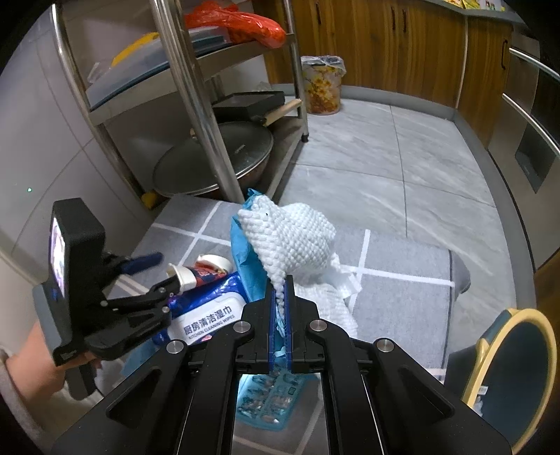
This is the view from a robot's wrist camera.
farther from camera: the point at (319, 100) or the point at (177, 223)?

The point at (319, 100), I'd say.

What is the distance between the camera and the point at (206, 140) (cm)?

It's 29.2 cm away.

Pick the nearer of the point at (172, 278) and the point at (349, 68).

The point at (172, 278) is nearer.

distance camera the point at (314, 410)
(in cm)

I'd estimate 16.9 cm.

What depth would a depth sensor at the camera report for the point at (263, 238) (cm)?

12.3 cm, roughly.

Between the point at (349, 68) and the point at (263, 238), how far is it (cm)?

Just about 131.5 cm.

